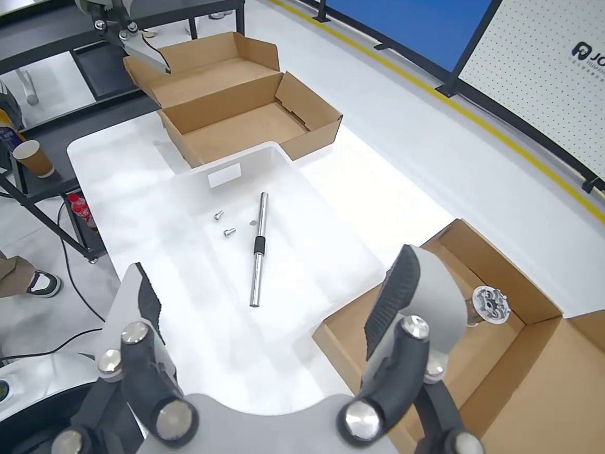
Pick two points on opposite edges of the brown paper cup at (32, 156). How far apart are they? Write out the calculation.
Real size: about 11.9 cm
Edge pixels: (20, 144), (51, 175)
Size in the image = sqrt((51 - 20)^2 + (175 - 144)^2) = 44 px
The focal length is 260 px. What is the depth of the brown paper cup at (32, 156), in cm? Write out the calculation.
Depth = focal length * real size / size in the image = 260 * 11.9 / 44 = 70.3 cm
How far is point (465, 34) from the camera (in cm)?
130.0
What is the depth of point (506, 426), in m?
0.266
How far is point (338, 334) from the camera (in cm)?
37.4
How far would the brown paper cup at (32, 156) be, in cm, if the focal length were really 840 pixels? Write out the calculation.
Depth = focal length * real size / size in the image = 840 * 11.9 / 44 = 227.2 cm
